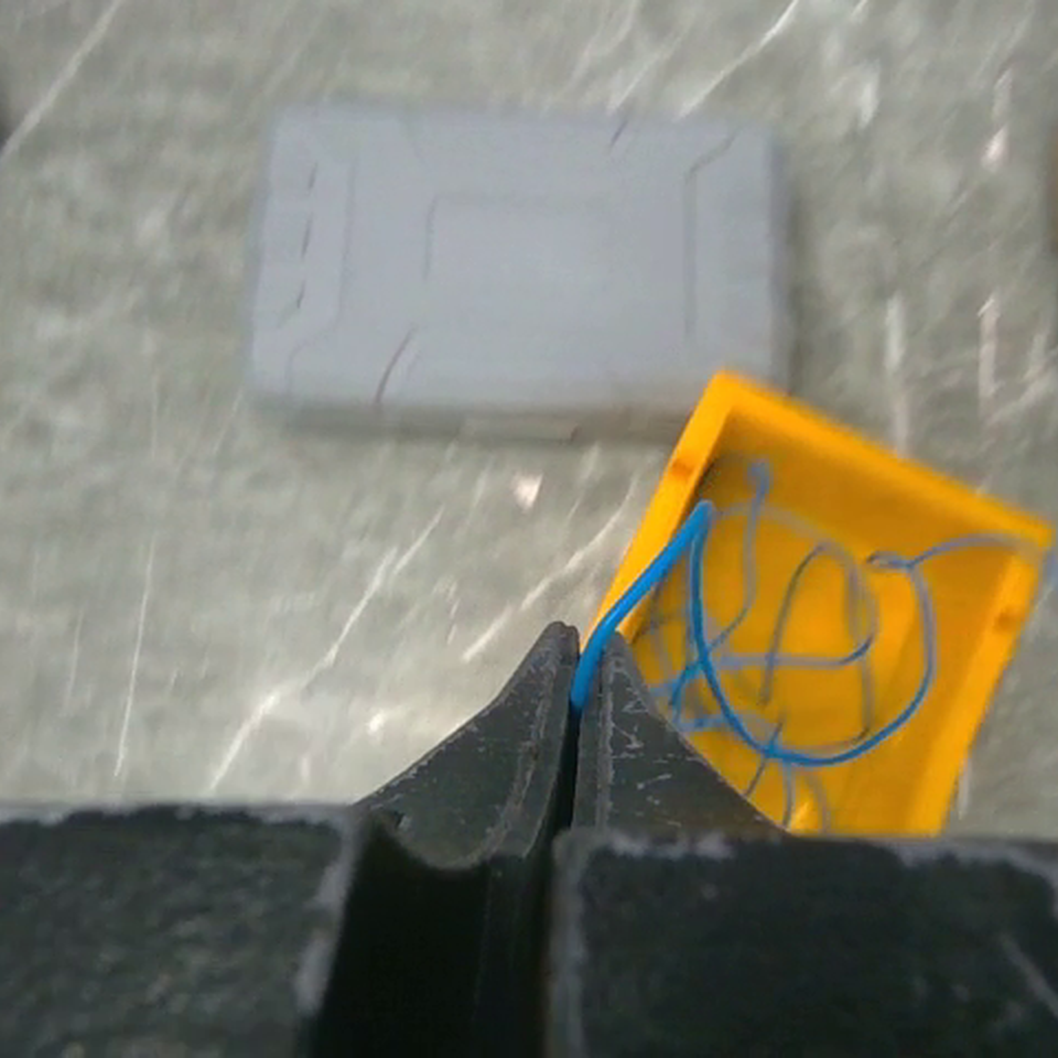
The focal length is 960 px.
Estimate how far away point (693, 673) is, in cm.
35.5
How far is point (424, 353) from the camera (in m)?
0.332
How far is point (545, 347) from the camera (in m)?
0.334
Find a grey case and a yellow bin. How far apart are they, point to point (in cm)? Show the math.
Grey case: at (519, 276), depth ≈ 33.8 cm
Yellow bin: at (856, 497), depth ≈ 32.3 cm
Gap across the image ≈ 14.0 cm
Depth gap = 33.8 - 32.3 = 1.5 cm
Total distance = √(gap across the image² + depth gap²) = √(14.0² + 1.5²) = 14.1 cm
